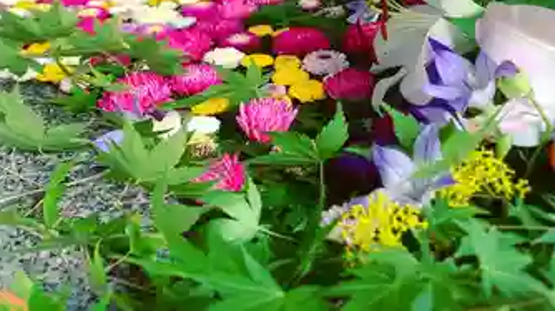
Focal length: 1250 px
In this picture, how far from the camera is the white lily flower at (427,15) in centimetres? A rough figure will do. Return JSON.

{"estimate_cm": 98}

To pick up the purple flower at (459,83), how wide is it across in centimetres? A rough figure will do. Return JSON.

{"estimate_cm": 6}

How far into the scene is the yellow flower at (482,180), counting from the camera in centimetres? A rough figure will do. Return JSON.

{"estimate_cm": 91}

